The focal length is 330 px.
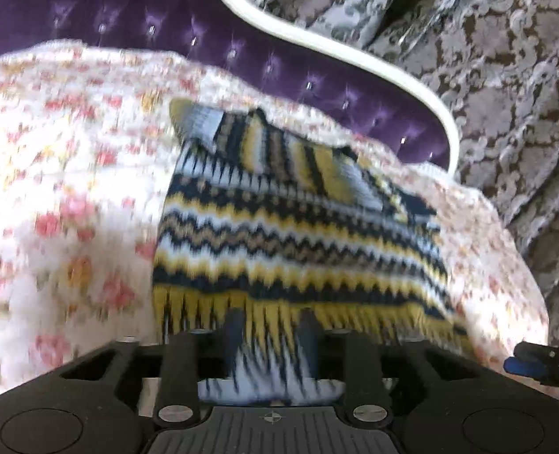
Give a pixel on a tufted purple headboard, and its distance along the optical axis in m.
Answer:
[134, 13], 0.533 m

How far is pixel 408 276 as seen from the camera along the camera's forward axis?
1.097ft

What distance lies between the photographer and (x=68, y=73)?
1.208 ft

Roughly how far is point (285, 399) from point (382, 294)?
0.159 m

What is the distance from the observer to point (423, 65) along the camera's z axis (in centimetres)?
70.5

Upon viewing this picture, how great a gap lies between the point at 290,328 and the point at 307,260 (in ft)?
0.270

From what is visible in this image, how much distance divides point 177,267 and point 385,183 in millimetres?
391

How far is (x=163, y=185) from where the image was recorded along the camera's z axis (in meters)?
0.288

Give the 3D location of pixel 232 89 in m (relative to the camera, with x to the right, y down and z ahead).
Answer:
(-0.085, -0.256, 0.570)

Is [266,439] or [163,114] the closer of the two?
[266,439]

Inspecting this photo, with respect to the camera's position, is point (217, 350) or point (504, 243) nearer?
point (217, 350)

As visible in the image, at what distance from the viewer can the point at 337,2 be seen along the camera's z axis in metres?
0.611

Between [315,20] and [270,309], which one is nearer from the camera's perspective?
[270,309]

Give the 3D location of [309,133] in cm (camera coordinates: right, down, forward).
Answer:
(5.5, -17.3, 58.7)

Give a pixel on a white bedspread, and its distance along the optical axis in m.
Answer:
(32,193), 0.204 m

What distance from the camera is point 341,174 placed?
0.453m

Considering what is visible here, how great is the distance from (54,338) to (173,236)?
122 mm

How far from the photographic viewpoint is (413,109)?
29.15 inches

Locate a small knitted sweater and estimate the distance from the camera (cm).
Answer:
(298, 229), 32.6 cm

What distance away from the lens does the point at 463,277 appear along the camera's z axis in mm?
465
